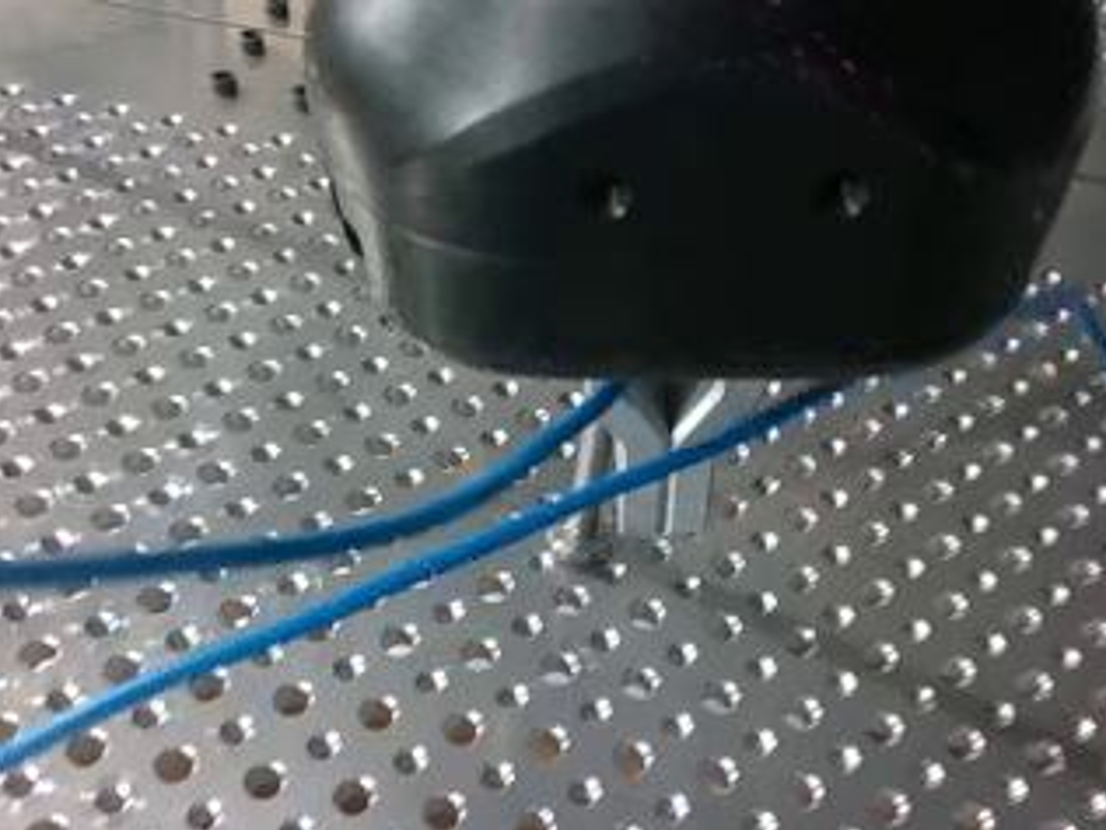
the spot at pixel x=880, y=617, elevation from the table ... 0.0 cm
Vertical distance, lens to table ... 23.5 cm
